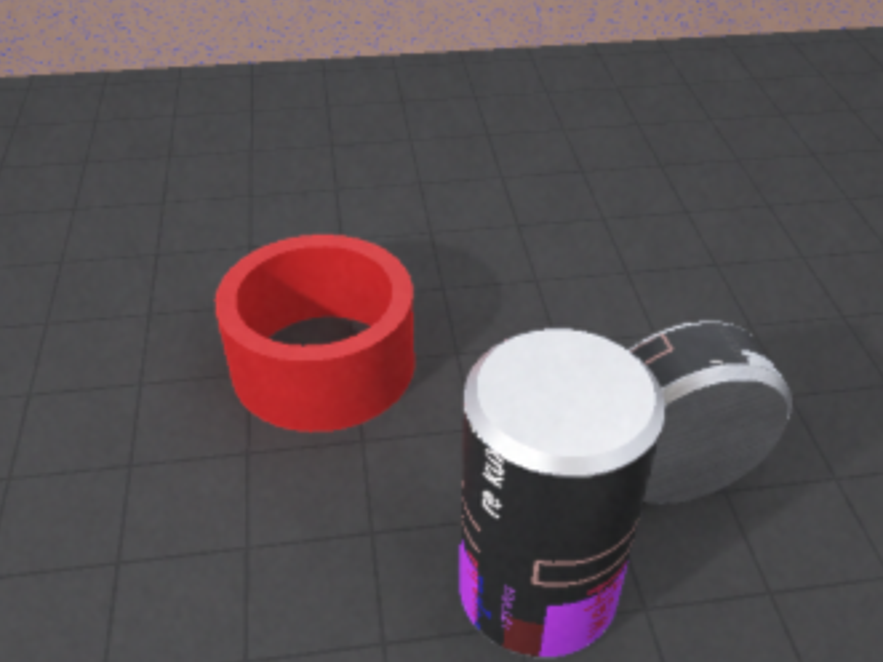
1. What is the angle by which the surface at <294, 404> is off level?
About 90 deg.
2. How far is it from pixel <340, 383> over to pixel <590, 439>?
About 174 millimeters.
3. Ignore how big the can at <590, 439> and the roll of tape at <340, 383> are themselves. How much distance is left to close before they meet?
About 91 millimeters.
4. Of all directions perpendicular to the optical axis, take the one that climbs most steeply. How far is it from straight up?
About 42 deg.
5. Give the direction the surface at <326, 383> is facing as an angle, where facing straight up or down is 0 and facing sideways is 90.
About 90 deg.
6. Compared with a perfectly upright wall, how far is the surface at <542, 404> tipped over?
About 90 deg.
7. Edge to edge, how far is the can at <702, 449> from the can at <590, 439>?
About 14 millimeters.
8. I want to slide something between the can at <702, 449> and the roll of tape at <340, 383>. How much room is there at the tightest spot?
About 97 millimeters.
